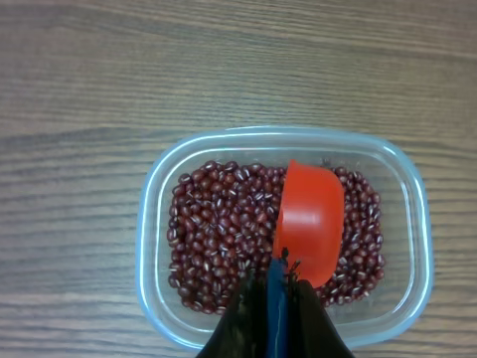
Question: How far must I translate sideways so my jaws align with the bowl at (x=373, y=319) (millimeters)? Use a full sentence.
Answer: Lining my fingers up with the bowl at (x=373, y=319) takes a sideways move of 48 mm to the right.

Question: In its own camera frame, must the tool tip rise or drop to point straight at the bowl at (x=373, y=319)? Use a full sentence.
Answer: Going by the hand-eye camera, the hand must shift toward the bowl at (x=373, y=319) down.

Question: What distance is the bowl at (x=373, y=319) from the camera at (millimeters)? Use a full sentence.
Answer: The bowl at (x=373, y=319) is at a depth of 177 mm.

